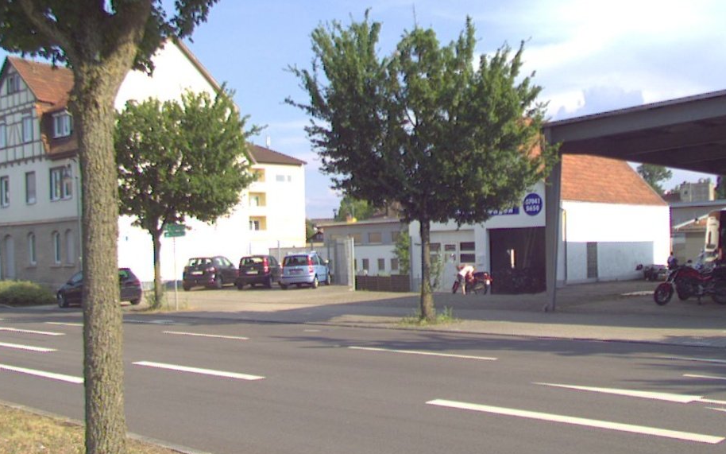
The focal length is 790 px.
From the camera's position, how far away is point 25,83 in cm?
4038

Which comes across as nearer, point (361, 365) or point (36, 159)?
point (361, 365)

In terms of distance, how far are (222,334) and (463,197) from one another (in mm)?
6449

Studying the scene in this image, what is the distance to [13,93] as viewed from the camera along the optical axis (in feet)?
136

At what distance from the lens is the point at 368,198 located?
64.6 ft

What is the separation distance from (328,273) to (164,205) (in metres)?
10.3

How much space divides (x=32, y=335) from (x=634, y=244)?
88.2 feet

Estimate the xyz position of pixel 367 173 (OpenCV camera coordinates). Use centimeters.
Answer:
(14, -127, 1971)

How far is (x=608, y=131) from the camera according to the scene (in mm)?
19429

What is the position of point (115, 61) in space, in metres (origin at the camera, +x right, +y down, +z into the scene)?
(-1.34, -0.87, 4.40)

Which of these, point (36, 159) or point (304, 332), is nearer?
point (304, 332)

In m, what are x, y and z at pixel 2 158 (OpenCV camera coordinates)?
(-18.69, -3.43, 42.32)

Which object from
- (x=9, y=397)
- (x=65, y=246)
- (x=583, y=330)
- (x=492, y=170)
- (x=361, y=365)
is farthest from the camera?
(x=65, y=246)

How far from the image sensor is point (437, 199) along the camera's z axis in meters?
18.3

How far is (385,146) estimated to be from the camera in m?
19.0

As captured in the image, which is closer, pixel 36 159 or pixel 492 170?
pixel 492 170

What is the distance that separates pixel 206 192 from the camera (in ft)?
82.5

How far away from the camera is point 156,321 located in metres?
24.1

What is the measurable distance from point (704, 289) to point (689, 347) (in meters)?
7.97

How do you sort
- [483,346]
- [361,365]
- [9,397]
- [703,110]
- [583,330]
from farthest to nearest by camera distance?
[703,110], [583,330], [483,346], [361,365], [9,397]

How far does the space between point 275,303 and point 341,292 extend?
5.25 meters

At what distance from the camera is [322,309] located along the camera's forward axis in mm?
25617

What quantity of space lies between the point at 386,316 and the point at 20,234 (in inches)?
1044
